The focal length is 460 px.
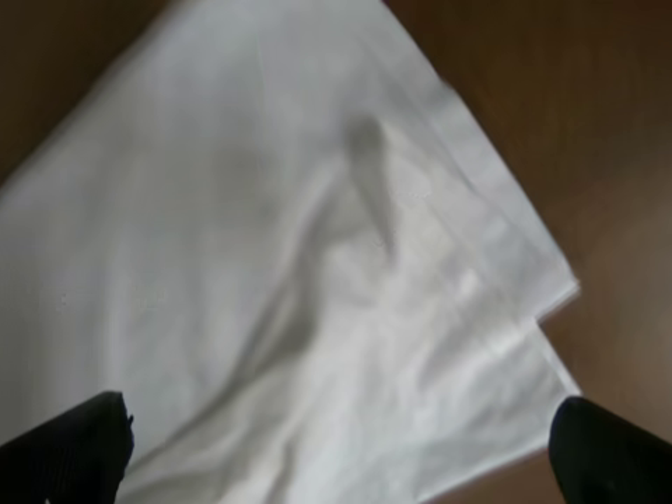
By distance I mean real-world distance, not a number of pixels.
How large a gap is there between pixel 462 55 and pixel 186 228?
185 millimetres

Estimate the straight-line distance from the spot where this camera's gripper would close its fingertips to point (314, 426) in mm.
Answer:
197

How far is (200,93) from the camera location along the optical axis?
0.263 meters

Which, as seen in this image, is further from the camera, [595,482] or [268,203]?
[268,203]

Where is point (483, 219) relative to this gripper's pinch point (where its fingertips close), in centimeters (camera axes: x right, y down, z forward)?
(7.5, -5.1, 13.7)

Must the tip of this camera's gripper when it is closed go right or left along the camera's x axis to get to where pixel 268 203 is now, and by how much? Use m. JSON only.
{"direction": "left", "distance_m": 0.040}

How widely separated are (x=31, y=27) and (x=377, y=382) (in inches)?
12.18

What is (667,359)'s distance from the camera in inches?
8.61

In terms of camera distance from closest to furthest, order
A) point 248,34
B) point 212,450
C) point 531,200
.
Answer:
point 531,200
point 248,34
point 212,450

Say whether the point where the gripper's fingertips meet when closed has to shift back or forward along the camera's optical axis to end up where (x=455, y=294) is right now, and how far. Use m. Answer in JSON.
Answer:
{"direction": "forward", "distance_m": 0.147}

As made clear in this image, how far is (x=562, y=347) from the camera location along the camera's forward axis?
0.759ft

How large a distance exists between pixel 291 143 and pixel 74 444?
0.201 m

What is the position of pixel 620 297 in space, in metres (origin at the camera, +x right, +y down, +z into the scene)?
(0.140, 0.022, 0.220)

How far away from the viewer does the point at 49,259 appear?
31.4 centimetres

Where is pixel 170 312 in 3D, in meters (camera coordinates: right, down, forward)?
(-0.107, 0.039, 0.294)

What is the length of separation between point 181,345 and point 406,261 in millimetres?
157

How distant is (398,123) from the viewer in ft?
0.775

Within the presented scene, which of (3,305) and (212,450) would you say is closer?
(212,450)

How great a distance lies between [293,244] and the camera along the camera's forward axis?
0.863ft

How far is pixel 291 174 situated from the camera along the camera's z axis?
256mm

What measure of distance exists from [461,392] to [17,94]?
0.337 m

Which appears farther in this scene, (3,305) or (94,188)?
(3,305)

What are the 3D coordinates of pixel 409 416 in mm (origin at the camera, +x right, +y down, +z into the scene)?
(42, 94, 260)

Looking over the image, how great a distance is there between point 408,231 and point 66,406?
28.2 cm

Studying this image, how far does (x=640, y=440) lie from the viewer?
71 mm

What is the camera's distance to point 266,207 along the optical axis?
0.264 metres

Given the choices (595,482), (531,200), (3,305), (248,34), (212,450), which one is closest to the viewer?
(595,482)
